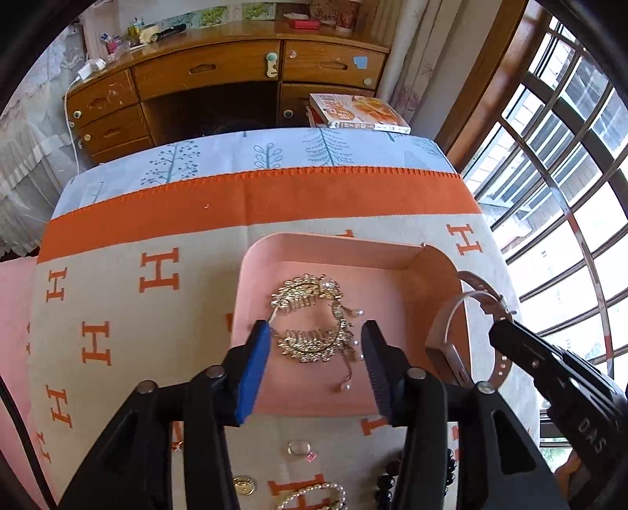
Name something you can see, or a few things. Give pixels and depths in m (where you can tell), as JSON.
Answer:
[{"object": "small clear ring", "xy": [300, 449]}, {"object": "book", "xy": [357, 112], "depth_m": 0.532}, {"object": "pink open box", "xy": [326, 247], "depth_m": 0.192}, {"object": "pearl bracelet", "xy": [314, 496]}]

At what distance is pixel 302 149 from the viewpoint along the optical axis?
29.0 centimetres

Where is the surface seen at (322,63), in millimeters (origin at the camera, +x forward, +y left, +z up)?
(560, -30, 637)

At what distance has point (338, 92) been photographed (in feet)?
2.193

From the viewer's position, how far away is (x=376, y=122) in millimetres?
520

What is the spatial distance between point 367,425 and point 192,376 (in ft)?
0.488

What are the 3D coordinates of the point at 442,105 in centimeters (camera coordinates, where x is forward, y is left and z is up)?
(56.2, -41.6, 51.6)

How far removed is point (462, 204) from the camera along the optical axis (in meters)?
0.287

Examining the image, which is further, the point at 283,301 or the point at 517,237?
the point at 517,237

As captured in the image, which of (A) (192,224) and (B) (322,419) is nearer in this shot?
(B) (322,419)

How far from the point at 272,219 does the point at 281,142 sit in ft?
0.442

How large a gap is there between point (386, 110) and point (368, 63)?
0.692 feet

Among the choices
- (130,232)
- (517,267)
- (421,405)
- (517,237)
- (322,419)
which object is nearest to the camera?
(421,405)

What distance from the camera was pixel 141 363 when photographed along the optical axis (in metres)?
0.160

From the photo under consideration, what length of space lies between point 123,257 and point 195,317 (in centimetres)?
11.4

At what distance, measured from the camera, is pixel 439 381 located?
68mm

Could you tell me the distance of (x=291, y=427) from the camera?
159 millimetres

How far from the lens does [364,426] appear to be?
164mm
